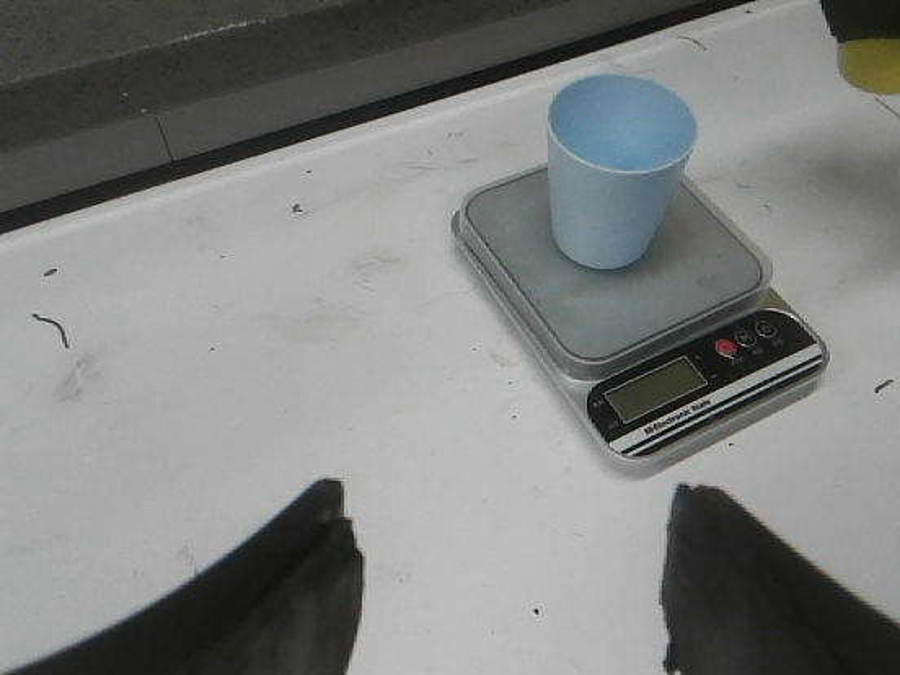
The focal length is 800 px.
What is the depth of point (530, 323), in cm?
43.9
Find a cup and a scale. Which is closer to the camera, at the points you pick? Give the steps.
Cup: pixel (620, 172), depth ≈ 37.4 cm
Scale: pixel (636, 294), depth ≈ 44.0 cm
Comparison: 37.4 < 44.0
Closer: cup
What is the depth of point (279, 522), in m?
0.10
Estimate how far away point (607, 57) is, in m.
0.64
